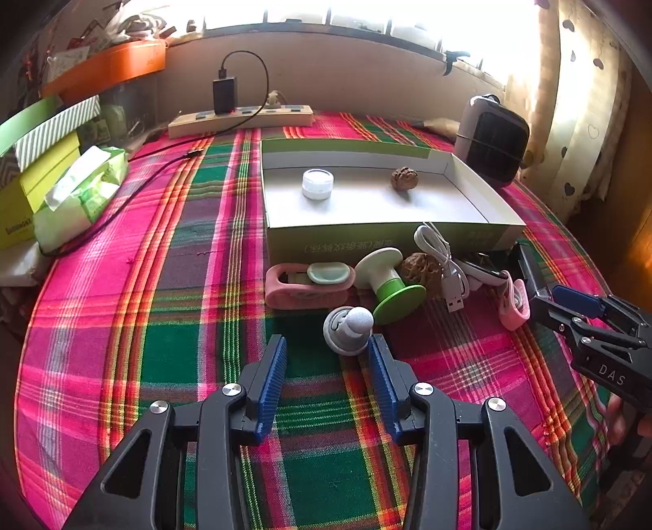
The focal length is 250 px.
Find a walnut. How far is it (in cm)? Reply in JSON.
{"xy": [404, 177], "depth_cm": 22.5}
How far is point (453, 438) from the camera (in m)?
0.053
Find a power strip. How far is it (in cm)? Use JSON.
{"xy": [290, 115], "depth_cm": 34.6}
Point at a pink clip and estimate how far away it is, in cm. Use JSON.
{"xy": [281, 295], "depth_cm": 13.1}
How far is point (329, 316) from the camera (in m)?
0.126
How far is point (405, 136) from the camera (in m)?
0.410
